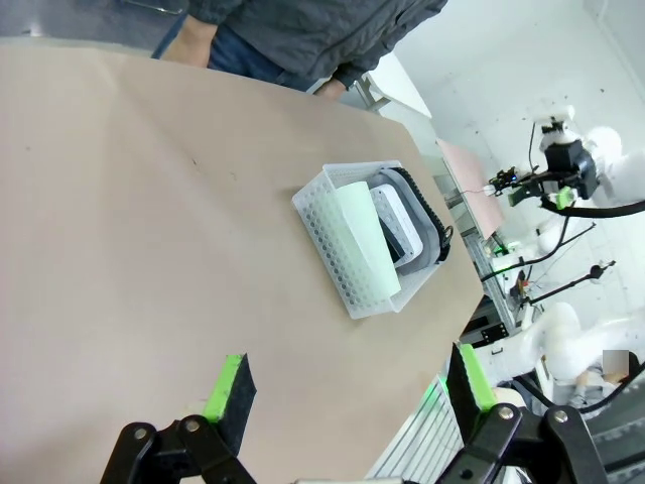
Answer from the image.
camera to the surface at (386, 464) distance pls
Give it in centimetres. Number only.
62.3

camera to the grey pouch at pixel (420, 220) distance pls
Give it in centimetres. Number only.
61.8

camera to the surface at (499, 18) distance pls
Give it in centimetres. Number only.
215.9

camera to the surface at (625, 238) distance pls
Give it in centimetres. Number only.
218.7

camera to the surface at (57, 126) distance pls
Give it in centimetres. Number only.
27.6

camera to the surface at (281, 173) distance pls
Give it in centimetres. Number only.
51.6

